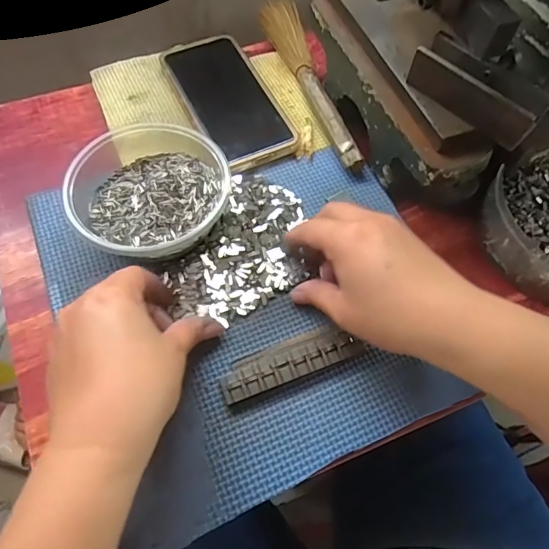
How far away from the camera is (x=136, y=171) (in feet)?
1.191

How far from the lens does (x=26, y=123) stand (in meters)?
0.424

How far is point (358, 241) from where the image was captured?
0.269 m

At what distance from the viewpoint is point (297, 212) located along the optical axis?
37.2cm

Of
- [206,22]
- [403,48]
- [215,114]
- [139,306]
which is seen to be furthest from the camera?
[206,22]

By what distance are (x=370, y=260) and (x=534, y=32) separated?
0.254 meters

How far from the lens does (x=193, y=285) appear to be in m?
0.333

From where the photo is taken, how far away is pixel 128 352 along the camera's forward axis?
23.9 centimetres

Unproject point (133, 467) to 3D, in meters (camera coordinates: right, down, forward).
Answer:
(-0.069, 0.094, 0.226)

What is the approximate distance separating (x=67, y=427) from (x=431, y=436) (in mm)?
337

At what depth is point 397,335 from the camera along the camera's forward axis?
25.9 cm

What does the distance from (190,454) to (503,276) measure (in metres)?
0.266

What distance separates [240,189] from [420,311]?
188 mm

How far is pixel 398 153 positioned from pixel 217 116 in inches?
6.36

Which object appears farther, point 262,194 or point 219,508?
point 262,194

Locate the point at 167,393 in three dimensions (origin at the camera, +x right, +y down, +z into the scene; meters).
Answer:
(-0.057, 0.064, 0.248)

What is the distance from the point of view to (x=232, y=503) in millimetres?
276

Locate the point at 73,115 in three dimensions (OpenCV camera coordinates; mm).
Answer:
(-187, -149, 431)

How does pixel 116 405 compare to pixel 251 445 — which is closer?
pixel 116 405

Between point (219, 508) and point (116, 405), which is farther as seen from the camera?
point (219, 508)

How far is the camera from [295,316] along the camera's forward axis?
33.6 cm

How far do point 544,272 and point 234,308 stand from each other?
230mm

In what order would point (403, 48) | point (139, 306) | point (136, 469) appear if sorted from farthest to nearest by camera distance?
point (403, 48), point (139, 306), point (136, 469)
